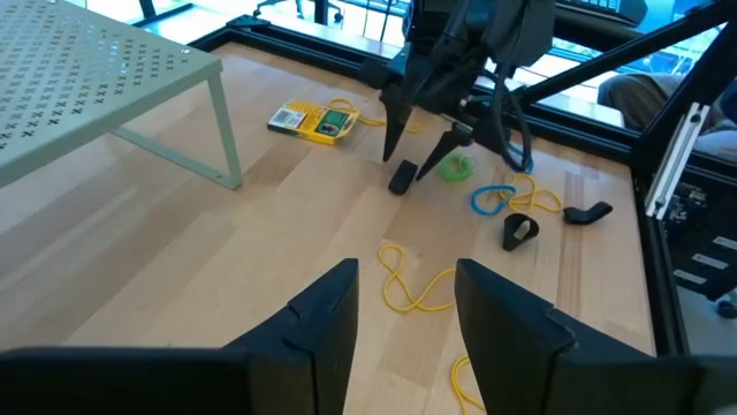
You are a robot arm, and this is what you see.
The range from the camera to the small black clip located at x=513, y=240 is 409 millimeters.
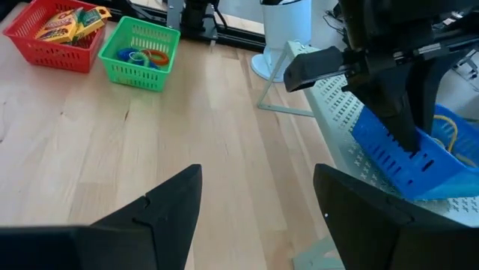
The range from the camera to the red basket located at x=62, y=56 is 393 millimeters.
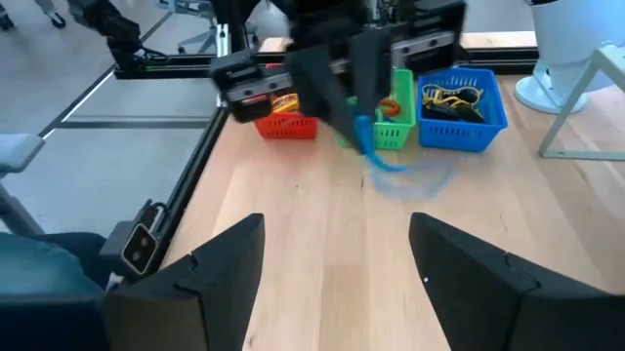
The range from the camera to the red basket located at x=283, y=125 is 486 millimeters.
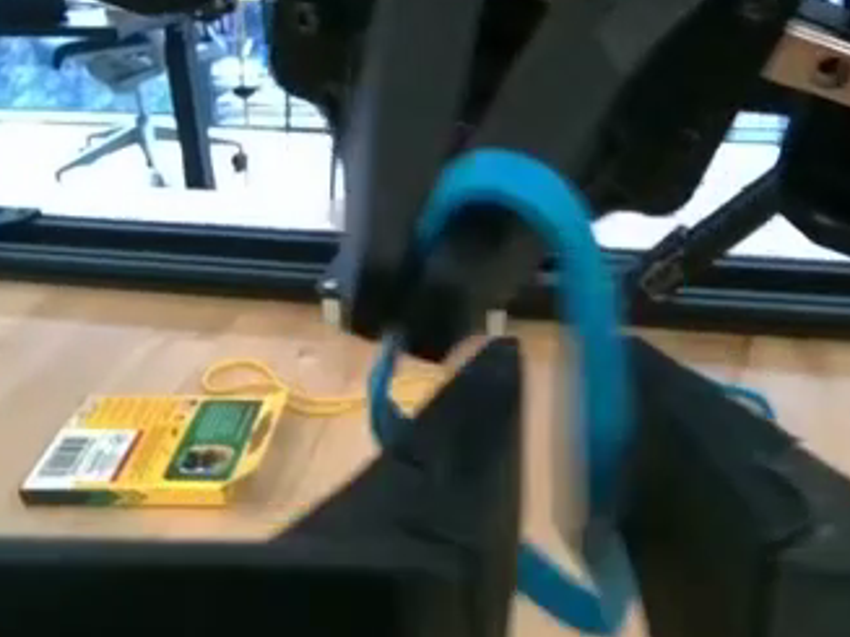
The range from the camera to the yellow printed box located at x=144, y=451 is 415 millimeters.
